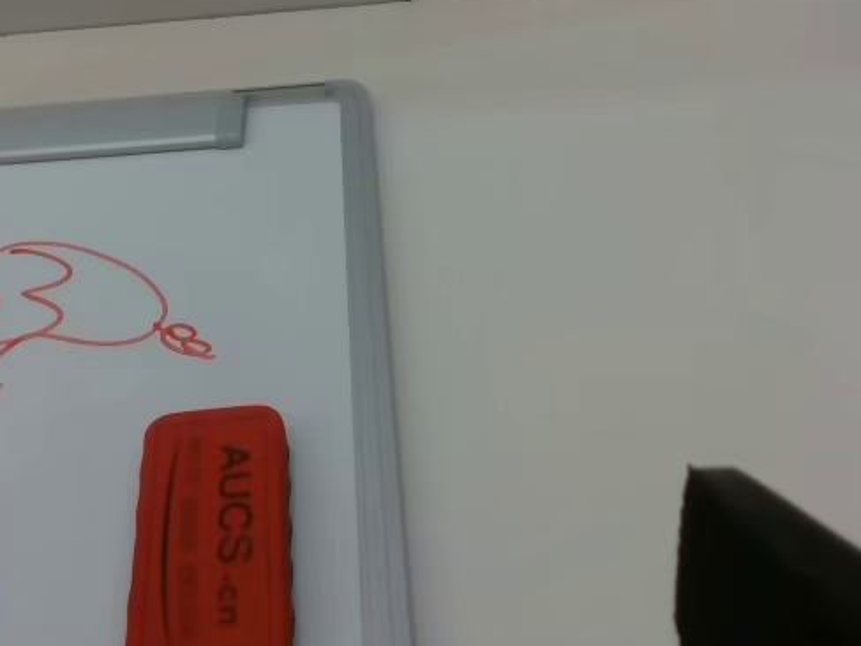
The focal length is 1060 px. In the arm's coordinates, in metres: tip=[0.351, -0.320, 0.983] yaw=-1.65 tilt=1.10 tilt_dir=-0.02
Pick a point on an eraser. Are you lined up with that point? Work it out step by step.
Eraser: pixel (212, 563)
Spot straight below the gripper: below the image
Offset right in the image ≈ -0.062 m
Offset up in the image ≈ 0.110 m
Image right, in the arm's axes = (cos(yaw), sin(yaw)) = (cos(-1.65), sin(-1.65)) = (-0.079, -0.997)
Image up, in the arm's axes = (-sin(yaw), cos(yaw)) = (0.997, -0.079)
Move = offset right × image right + offset up × image up = -0.062 × (-0.079, -0.997) + 0.110 × (0.997, -0.079) = (0.115, 0.053) m
Goal = tip + move = (0.351, -0.320) + (0.115, 0.053) = (0.466, -0.267) m
Distance to move = √(0.115² + 0.053²) = 0.127 m
Lined up (within 0.02 m)? 0.127 ≥ 0.02, so no
